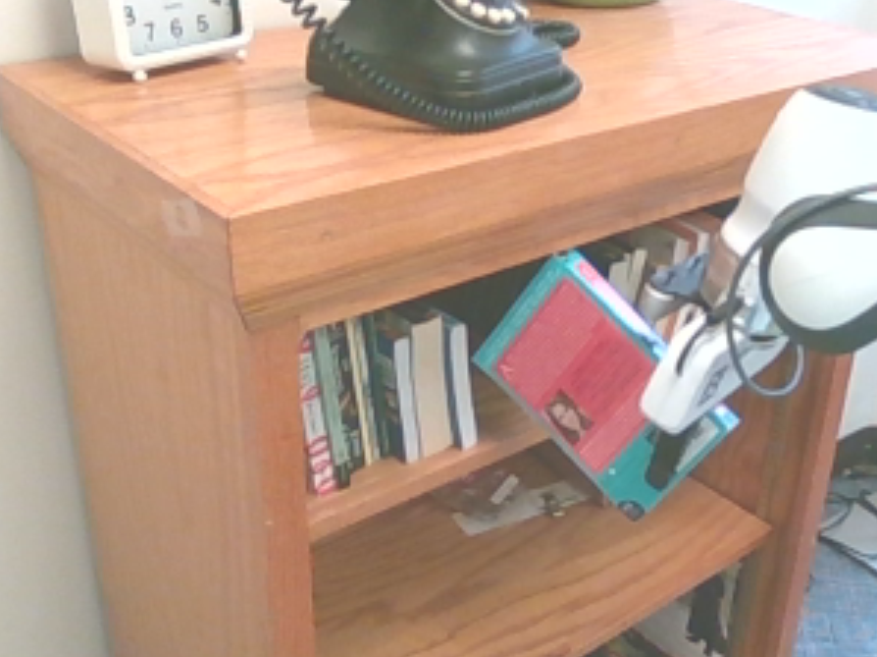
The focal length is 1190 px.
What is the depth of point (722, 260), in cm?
86.7
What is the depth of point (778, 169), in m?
0.815
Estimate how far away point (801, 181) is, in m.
0.805
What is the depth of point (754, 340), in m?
0.881
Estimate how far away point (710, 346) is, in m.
0.835
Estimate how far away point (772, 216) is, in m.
0.826
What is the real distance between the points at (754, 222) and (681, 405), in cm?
13.9
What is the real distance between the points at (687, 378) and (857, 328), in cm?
15.8
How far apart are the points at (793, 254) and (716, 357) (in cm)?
13.0
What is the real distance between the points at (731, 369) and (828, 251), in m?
0.192
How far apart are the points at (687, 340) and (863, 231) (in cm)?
17.7
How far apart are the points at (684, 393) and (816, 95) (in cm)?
22.2
